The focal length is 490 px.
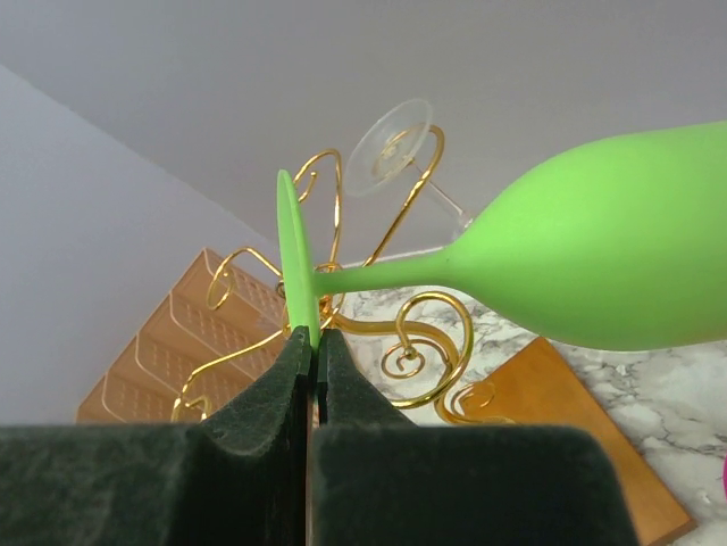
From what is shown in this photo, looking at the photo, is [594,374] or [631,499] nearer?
[631,499]

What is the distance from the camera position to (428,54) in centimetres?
45.9

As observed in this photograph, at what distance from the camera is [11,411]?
0.66 metres

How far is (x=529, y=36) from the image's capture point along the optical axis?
0.41 metres

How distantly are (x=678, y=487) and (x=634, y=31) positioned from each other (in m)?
0.36

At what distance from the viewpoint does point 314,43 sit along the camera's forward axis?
49.1 centimetres

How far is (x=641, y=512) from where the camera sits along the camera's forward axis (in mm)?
390

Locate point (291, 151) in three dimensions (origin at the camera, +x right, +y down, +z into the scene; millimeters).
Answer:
(-100, -167, 676)

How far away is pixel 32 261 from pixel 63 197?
0.11 metres

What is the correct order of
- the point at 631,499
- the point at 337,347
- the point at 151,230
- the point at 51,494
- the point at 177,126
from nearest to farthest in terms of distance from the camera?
the point at 51,494 < the point at 337,347 < the point at 631,499 < the point at 177,126 < the point at 151,230

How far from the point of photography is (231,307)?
0.72 metres

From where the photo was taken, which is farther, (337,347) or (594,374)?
(594,374)

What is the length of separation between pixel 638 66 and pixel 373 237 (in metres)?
0.47

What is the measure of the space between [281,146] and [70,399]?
48.8 centimetres

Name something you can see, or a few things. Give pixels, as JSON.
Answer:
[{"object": "clear glass", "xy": [390, 142]}, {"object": "wine glass rack", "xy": [420, 324]}, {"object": "lime-green wine glass", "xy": [640, 239]}]

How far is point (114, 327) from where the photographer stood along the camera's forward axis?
761mm

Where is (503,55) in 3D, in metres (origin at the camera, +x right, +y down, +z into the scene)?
(0.122, -0.191, 0.437)

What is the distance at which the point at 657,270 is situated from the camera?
150 millimetres
